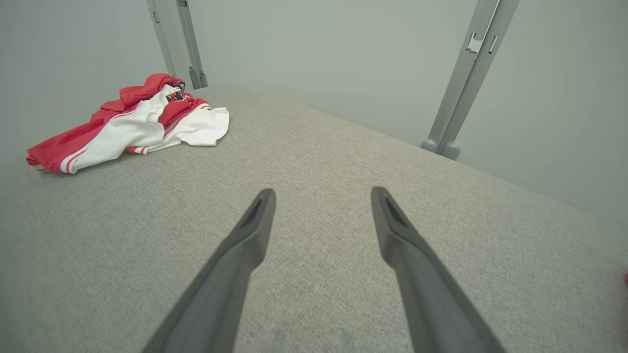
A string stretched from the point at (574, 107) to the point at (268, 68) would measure 81.9 cm.
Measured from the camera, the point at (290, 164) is 32.5 cm away.
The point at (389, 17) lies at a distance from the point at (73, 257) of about 70.2 cm.
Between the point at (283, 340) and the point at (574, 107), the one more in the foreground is the point at (283, 340).
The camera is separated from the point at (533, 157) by 55.4 cm.
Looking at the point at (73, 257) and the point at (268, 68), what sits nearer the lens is the point at (73, 257).
